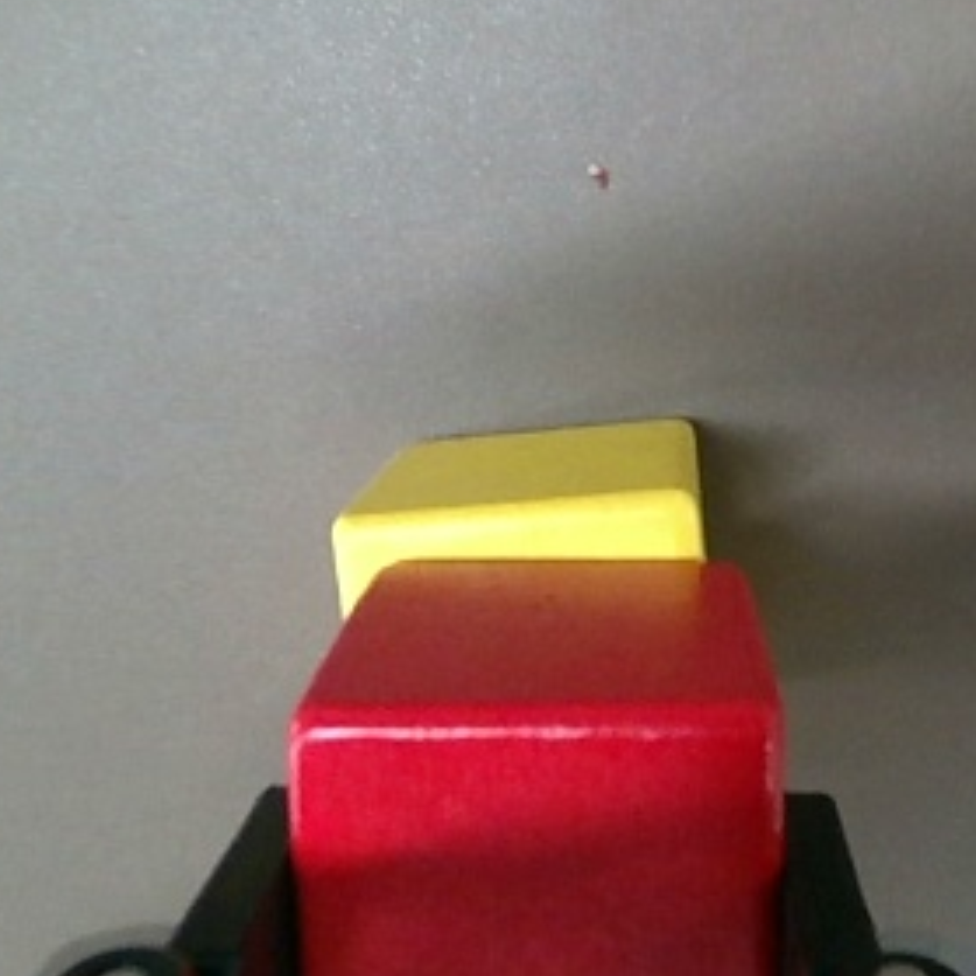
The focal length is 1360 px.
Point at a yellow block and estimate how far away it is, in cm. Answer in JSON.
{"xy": [606, 491], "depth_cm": 18.7}
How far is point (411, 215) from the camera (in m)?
0.22
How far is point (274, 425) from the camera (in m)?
0.23
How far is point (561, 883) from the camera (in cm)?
13.7
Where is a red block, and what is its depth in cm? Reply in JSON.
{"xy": [536, 746], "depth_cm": 13.6}
